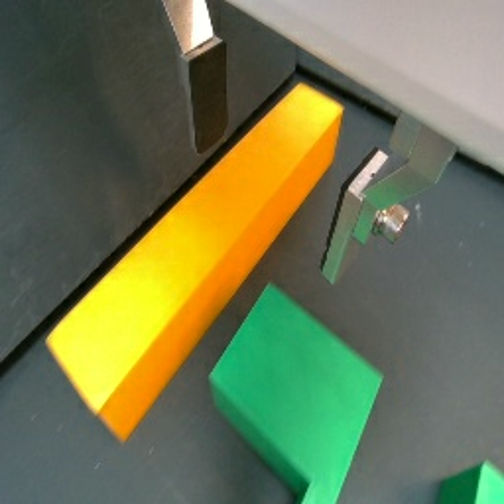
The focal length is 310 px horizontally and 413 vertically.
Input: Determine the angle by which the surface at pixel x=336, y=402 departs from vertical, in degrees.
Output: Roughly 89 deg
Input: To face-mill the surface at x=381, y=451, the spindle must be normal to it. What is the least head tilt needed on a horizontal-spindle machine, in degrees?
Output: Roughly 90 deg
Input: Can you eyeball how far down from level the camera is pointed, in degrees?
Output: Roughly 52 deg
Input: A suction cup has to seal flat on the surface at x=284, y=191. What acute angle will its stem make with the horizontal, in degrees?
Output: Roughly 0 deg
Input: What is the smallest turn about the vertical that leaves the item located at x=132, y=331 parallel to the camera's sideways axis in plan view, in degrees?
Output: Roughly 51 deg
